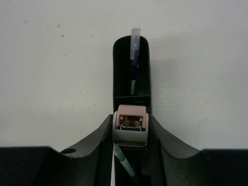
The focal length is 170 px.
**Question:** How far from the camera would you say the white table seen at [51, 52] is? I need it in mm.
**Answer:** 385mm.

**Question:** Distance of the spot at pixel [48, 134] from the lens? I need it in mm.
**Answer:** 360mm.

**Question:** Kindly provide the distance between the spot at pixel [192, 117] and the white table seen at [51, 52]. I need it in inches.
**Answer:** 12.7in.

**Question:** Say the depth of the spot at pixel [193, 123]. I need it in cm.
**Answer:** 29.7cm.

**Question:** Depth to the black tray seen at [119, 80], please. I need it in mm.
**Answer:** 249mm.

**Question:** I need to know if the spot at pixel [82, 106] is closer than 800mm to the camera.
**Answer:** Yep.

